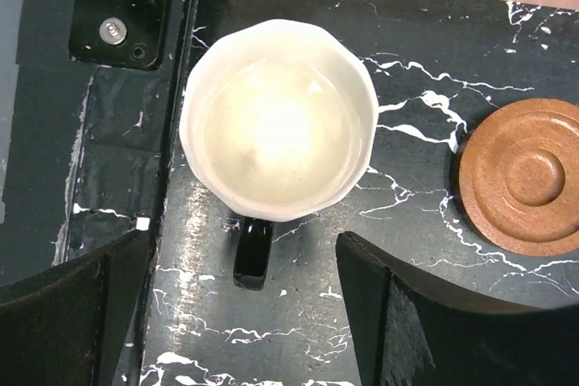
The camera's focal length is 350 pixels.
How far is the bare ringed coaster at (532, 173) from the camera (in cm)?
23.9
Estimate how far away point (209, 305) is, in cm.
26.0
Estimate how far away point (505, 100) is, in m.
0.249
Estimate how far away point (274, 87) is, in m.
0.155
